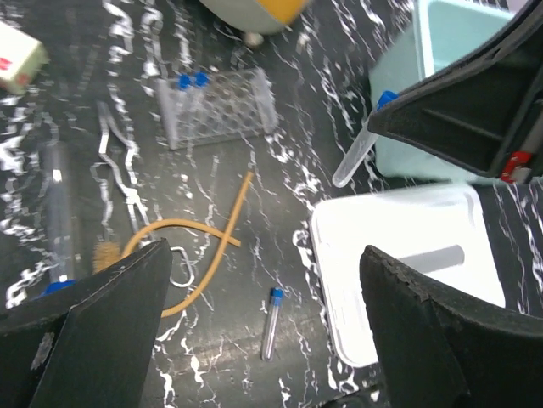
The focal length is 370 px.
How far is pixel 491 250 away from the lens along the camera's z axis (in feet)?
1.90

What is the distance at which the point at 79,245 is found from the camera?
1.291ft

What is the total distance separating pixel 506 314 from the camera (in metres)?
0.08

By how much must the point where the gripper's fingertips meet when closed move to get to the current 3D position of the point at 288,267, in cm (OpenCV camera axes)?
(2.5, 6.1, 31.7)

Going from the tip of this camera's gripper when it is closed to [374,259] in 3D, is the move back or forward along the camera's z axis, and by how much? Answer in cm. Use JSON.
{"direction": "back", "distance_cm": 1.9}

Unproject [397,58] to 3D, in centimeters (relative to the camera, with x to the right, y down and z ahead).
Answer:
(16.2, -18.7, 47.4)

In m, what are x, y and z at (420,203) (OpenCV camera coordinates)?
(0.217, 0.000, 0.535)

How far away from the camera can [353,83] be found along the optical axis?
552 mm

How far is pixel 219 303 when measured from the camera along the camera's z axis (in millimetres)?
431

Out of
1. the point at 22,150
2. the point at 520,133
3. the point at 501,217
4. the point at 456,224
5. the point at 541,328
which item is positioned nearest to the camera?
the point at 541,328

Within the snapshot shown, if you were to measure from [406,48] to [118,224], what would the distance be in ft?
1.32

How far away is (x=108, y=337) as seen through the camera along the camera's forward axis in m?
0.09

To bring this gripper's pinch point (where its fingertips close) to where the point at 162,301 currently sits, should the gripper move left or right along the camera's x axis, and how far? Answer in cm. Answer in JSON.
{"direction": "left", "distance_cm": 3.8}

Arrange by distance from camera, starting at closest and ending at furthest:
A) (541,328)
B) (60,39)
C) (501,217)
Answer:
(541,328)
(60,39)
(501,217)

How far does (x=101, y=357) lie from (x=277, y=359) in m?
0.38

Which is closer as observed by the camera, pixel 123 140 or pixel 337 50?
pixel 123 140

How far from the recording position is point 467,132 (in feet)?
0.70

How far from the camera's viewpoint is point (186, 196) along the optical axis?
0.44 meters

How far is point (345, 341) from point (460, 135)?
0.32m

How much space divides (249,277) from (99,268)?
0.17 m

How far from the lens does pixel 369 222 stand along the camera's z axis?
50.2cm

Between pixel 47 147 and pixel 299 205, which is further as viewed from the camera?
pixel 299 205

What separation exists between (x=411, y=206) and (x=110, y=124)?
0.41 metres

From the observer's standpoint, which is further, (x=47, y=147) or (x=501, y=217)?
(x=501, y=217)

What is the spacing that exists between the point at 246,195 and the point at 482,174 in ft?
0.97

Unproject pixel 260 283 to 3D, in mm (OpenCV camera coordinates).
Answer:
(-14, 98, 450)

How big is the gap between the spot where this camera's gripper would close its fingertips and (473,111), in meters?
0.15
